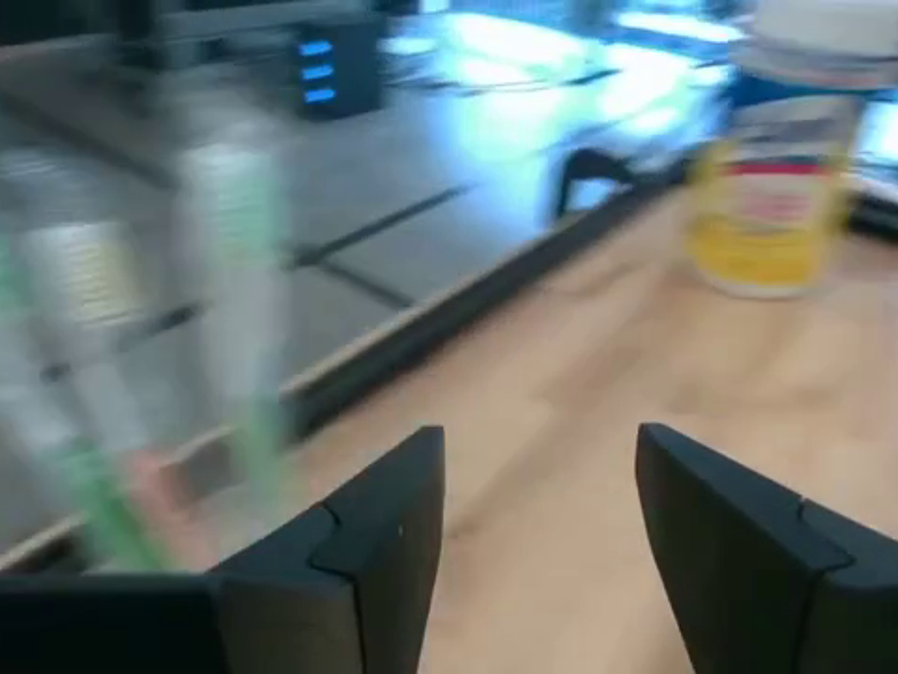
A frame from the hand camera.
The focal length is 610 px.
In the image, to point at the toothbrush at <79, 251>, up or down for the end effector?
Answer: Shift up, then it points at the toothbrush at <79, 251>.
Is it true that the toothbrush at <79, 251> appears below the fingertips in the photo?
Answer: No.
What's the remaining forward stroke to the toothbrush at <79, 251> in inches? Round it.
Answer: Approx. 3 in.
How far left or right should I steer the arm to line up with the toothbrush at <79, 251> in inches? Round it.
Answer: Looks like 5 in left.
